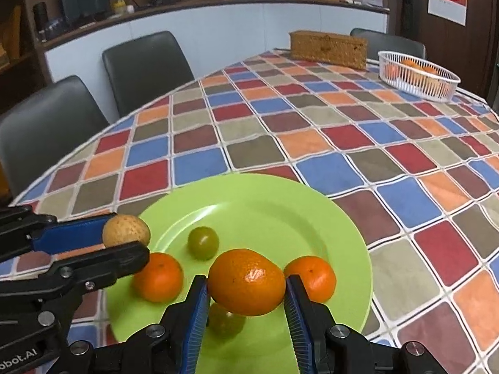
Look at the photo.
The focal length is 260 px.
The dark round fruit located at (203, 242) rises 29 mm from the work surface.
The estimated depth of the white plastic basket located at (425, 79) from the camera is 503 mm.
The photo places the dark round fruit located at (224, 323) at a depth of 162 mm.
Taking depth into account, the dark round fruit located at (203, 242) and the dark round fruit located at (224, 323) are 73 mm apart.
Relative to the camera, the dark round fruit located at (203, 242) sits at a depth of 212 mm.
